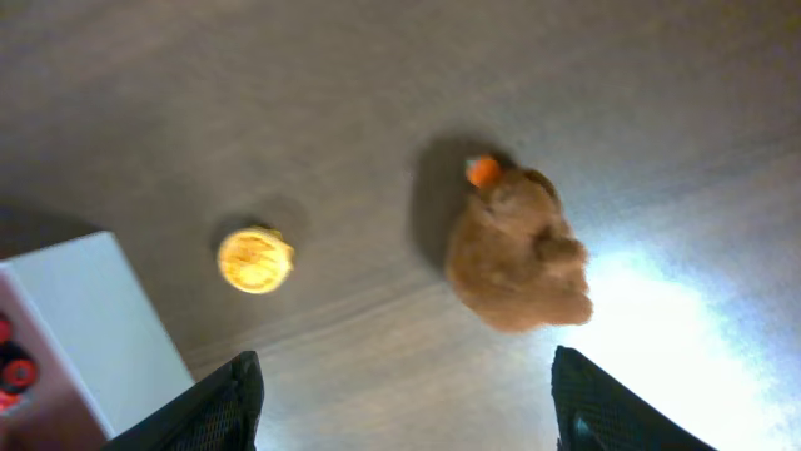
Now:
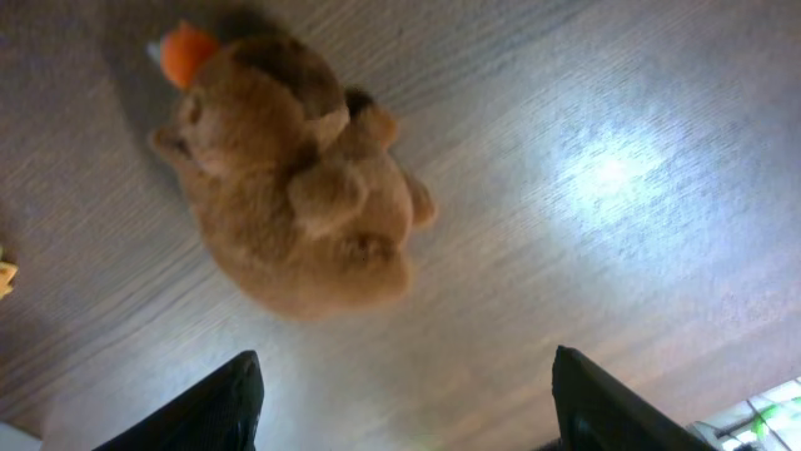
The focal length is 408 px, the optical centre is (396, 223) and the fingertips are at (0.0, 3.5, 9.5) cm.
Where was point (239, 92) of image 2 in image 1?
[530, 192]
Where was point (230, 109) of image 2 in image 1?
[523, 199]
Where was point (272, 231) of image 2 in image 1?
[526, 267]
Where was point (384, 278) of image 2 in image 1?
[583, 307]
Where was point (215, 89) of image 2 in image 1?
[517, 188]
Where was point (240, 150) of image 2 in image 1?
[521, 221]
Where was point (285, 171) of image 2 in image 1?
[538, 236]
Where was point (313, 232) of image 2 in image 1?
[552, 272]
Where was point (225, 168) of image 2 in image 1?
[510, 228]
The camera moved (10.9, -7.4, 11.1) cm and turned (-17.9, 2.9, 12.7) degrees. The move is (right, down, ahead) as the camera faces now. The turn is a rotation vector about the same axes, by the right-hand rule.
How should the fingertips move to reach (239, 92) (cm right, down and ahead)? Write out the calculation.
Same point in image 1: (530, 192)
Lens distortion: small
Corrected for the turn = (530, 192) rotated by (17.9, -2.9, -12.7) degrees = (493, 29)
Parallax in x = 493 − 239 = 254 px
Pixels from centre = 493 − 396 = 97 px
Depth = (focal length × move right − pixels from centre × move ahead) ÷ parallax = (408 × 10.9 − 97 × 11.1) ÷ 254 = (4447.2 − 1076.7) ÷ 254 = 3370.5 ÷ 254 = 13.3 cm
Right of the camera = (x − centre x) × depth ÷ focal length = (239 − 396) × 13.3 ÷ 408 = -5.1 cm
Down from the camera = (y − centre y) × depth ÷ focal length = (92 − 223) × 13.3 ÷ 408 = -4.3 cm
Offset = (right, down, depth) − fingertips = (-5.1, -4.3, 13.3) − (0.0, 3.5, 9.5) = (-5.1, -7.8, 3.8) cm
Would closing now pinch that exact spot? no
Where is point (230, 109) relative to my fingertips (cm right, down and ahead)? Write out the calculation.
Same point in image 1: (523, 199)
Lens distortion: small
Corrected for the turn = (523, 199) rotated by (17.9, -2.9, -12.7) degrees = (486, 39)
Parallax in x = 486 − 230 = 256 px
Pixels from centre = 486 − 396 = 90 px
Depth = (focal length × move right − pixels from centre × move ahead) ÷ parallax = (408 × 10.9 − 90 × 11.1) ÷ 256 = (4447.2 − 999) ÷ 256 = 3448.2 ÷ 256 = 13.5 cm
Right of the camera = (x − centre x) × depth ÷ focal length = (230 − 396) × 13.5 ÷ 408 = -5.5 cm
Down from the camera = (y − centre y) × depth ÷ focal length = (109 − 223) × 13.5 ÷ 408 = -3.8 cm
Offset = (right, down, depth) − fingertips = (-5.5, -3.8, 13.5) − (0.0, 3.5, 9.5) = (-5.5, -7.3, 4.0) cm
Would closing now pinch that exact spot? no
